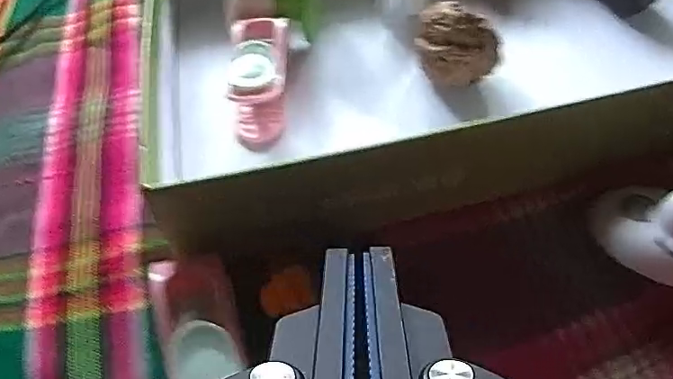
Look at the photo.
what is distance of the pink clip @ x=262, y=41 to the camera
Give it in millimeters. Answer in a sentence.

The distance from the camera to the pink clip @ x=262, y=41 is 178 millimeters.

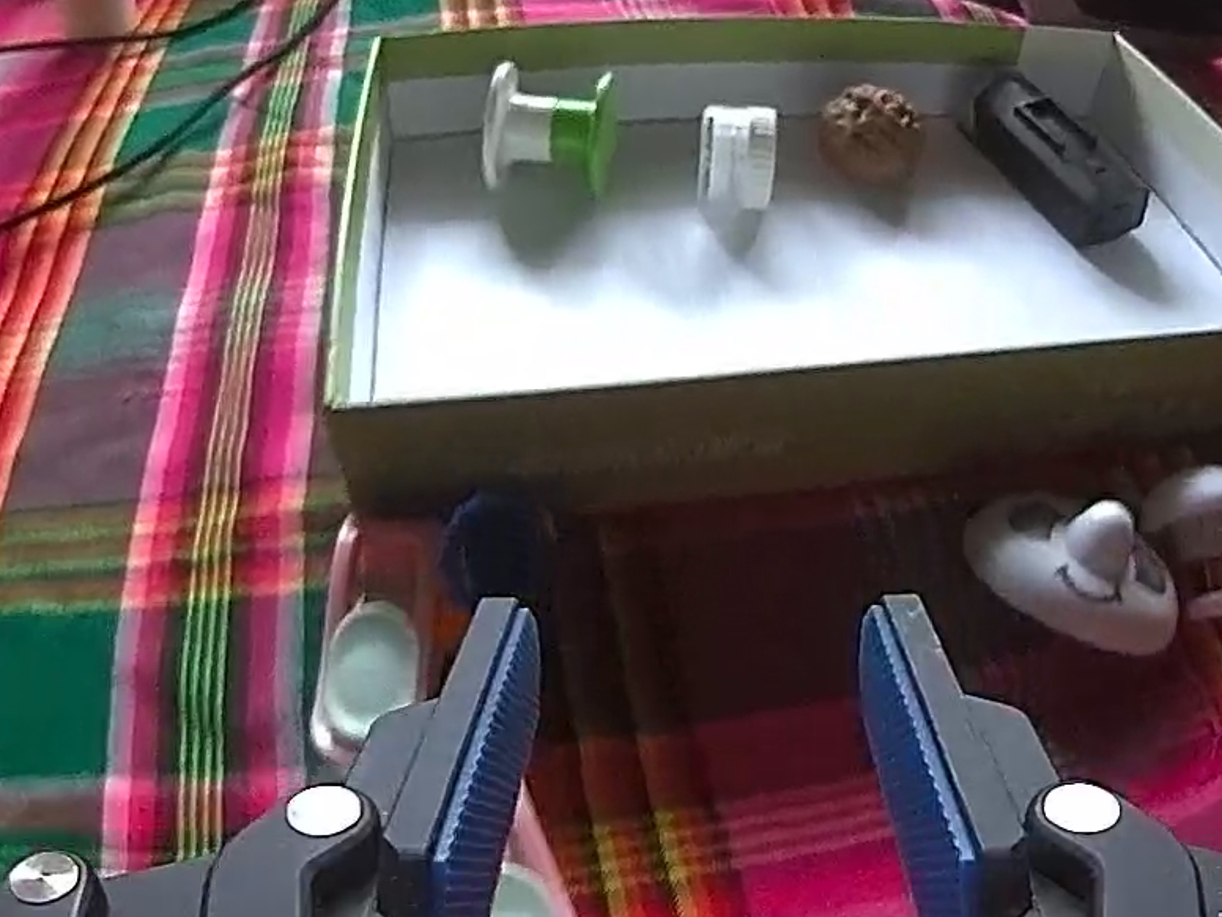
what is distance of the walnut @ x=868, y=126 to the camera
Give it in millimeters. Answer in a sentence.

The distance from the camera to the walnut @ x=868, y=126 is 261 millimeters.

